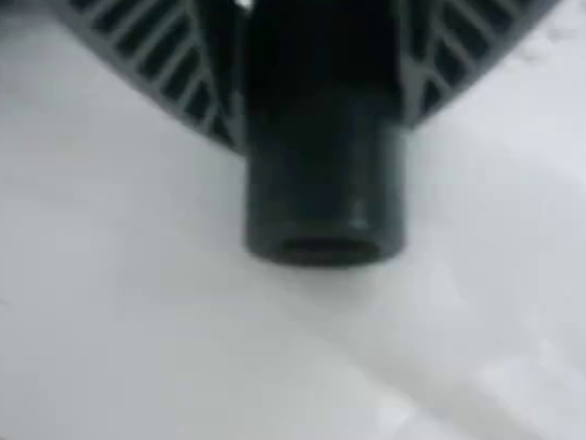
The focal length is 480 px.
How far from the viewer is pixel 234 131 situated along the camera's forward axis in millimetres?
118

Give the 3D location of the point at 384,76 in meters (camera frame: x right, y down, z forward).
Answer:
(0.020, -0.031, 0.105)

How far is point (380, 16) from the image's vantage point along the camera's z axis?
4.15 inches

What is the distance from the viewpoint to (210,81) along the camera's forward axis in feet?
0.34

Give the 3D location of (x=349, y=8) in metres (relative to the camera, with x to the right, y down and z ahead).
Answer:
(0.012, -0.045, 0.103)

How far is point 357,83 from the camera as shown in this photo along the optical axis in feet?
0.33

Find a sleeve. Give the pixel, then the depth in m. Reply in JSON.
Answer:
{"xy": [325, 202], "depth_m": 0.097}

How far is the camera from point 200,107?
0.11 m

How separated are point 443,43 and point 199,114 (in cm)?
5.3

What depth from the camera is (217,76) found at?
104mm

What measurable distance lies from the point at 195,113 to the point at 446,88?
0.177 ft

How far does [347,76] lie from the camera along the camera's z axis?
0.330ft

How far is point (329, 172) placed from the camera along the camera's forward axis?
97 mm
